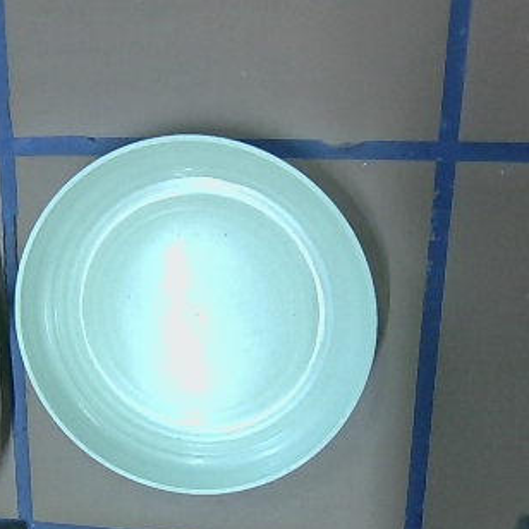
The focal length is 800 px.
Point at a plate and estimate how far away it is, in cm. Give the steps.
Location: (196, 318)
Opposite edges: (44, 213), (347, 415)
Apparent size = √((347 − 44)² + (415 − 213)²) = 364 px
True size ≈ 19.6 cm
Depth = focal length × true size / apparent size = 800 × 19.6 / 364 = 43.1 cm
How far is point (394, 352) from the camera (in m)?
0.443
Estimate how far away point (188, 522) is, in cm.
49.3
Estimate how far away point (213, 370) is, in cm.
45.5
